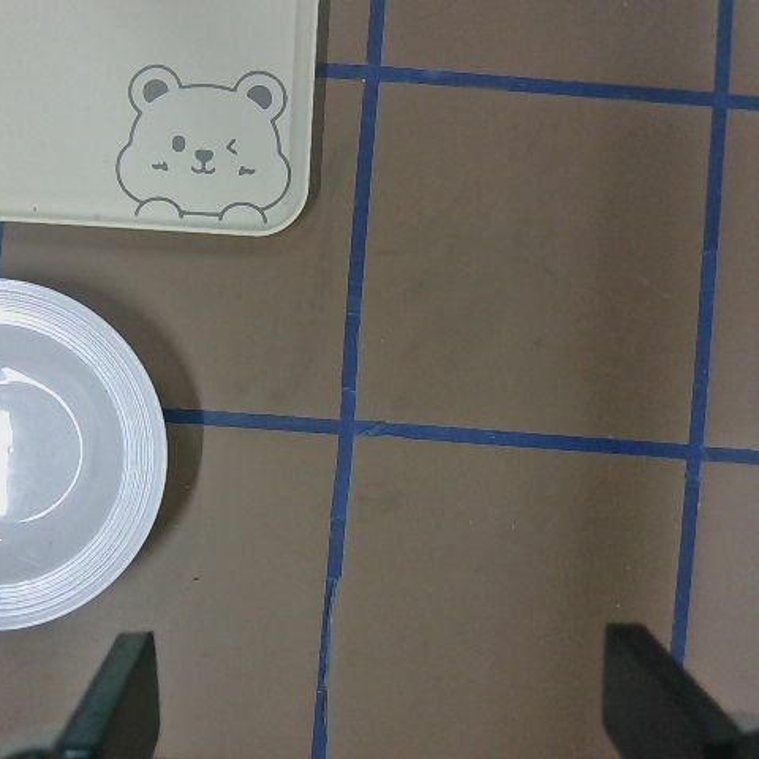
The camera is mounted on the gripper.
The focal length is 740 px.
What is the lateral distance, with direction, from the gripper tips to the tray seen at 154,114? Roughly is fine.
5 inches to the left
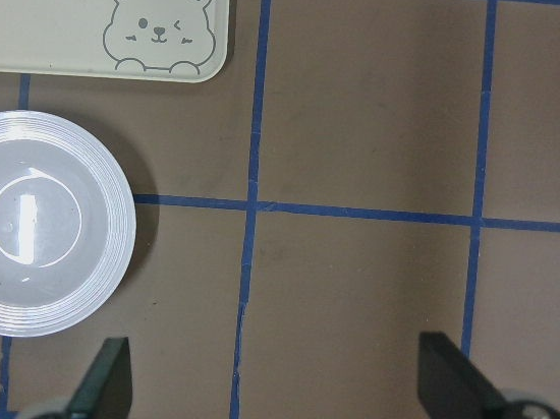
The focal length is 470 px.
What is the lateral distance, with direction, from the gripper tips to the tray seen at 122,4? Roughly is fine.
5 inches to the left
